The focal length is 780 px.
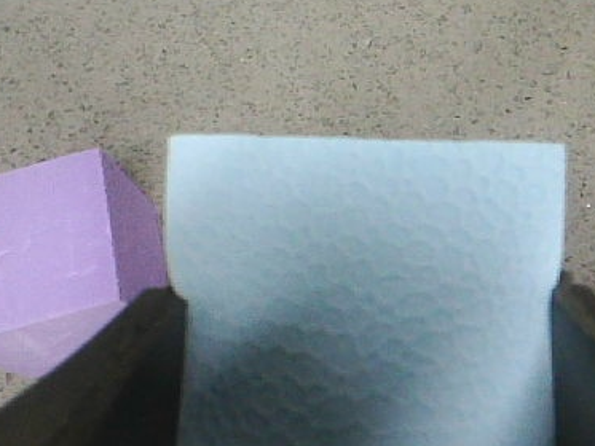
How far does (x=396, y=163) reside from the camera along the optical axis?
4.40 inches

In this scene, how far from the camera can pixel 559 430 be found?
0.11 meters

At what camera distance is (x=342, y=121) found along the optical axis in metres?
0.35

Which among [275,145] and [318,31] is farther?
[318,31]

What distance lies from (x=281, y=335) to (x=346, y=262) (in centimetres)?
1.4

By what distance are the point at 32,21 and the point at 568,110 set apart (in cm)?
26.0

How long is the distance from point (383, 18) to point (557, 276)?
27.3 cm

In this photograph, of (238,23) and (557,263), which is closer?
(557,263)

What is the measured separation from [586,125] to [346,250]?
24.8cm

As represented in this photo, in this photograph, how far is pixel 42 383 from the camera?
91 millimetres

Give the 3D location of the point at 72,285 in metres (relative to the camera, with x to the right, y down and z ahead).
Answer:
(-0.074, 0.020, 0.272)

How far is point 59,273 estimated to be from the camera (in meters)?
0.27

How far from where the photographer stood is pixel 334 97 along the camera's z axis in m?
0.35

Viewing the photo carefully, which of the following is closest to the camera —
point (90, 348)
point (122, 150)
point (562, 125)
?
point (90, 348)

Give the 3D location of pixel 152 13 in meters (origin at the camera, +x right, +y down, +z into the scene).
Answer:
(-0.071, -0.103, 0.384)

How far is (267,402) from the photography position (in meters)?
0.11

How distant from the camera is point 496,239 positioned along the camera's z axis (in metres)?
0.11

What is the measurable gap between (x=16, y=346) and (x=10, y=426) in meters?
0.22

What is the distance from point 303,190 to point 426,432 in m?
0.04

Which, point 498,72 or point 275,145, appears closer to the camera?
point 275,145

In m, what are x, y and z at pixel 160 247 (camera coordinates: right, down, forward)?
(-0.056, 0.010, 0.330)

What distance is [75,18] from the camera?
38.9cm

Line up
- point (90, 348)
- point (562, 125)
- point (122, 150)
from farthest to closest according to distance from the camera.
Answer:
point (122, 150), point (562, 125), point (90, 348)
